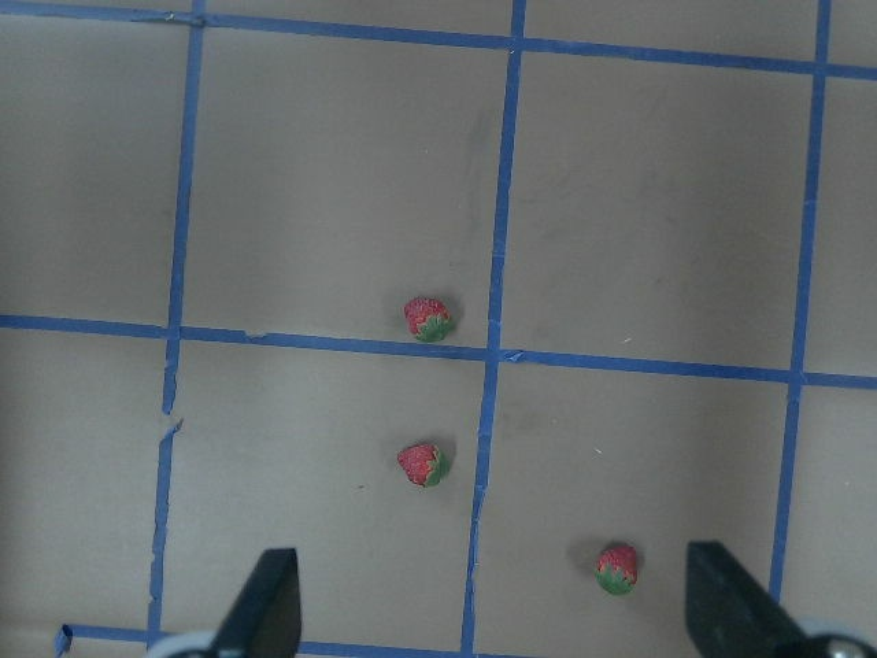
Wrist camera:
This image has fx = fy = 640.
The straight-line distance between the gripper tips and the red strawberry at (428, 315) is 30.6 cm.
